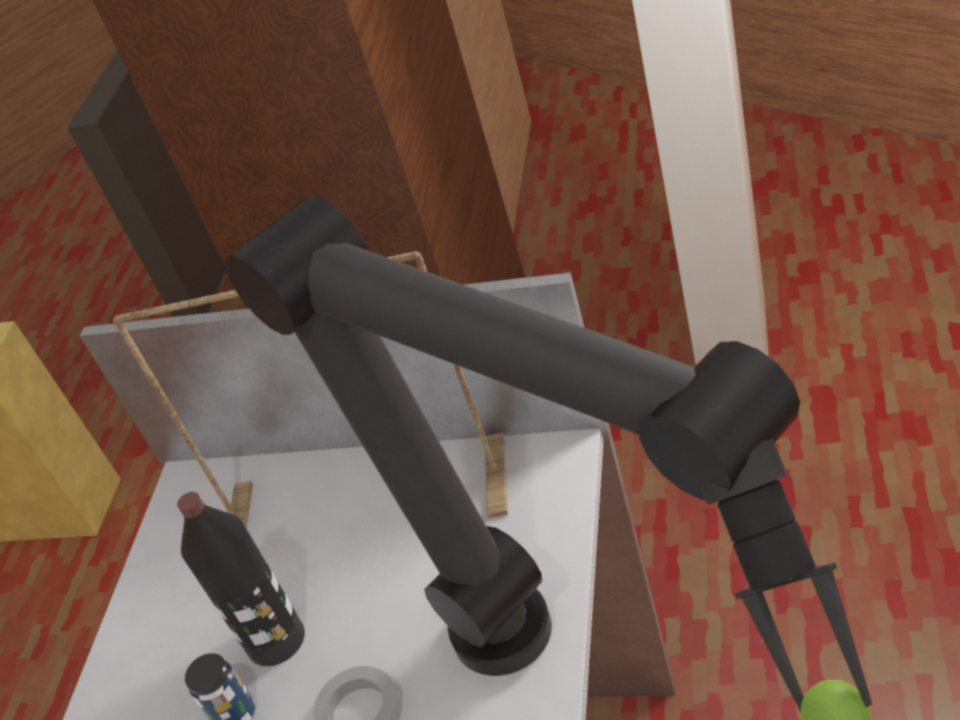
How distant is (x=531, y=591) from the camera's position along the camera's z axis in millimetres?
1562

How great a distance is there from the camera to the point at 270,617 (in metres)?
1.635

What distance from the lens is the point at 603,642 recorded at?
7.471ft

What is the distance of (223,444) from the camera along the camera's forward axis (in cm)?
200.3

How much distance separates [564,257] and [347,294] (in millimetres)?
2250

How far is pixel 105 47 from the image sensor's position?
465.9 cm

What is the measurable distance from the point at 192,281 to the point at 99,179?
43.3 cm

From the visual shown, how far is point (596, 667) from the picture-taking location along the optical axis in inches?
92.14

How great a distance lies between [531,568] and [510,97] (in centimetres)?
243.1

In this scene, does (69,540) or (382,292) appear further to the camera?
(69,540)

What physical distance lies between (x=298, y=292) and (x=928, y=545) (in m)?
1.711

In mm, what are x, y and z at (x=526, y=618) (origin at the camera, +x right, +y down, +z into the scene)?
(61, 342, 1603)

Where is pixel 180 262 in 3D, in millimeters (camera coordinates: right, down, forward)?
(-873, -284, 3534)

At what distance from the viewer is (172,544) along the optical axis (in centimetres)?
191.0

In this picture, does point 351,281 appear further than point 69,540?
No

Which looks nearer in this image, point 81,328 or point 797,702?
point 797,702

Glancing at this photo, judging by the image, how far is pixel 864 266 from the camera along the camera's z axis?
3.122 metres

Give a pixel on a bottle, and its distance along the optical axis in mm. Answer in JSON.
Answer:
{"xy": [239, 582], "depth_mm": 1572}
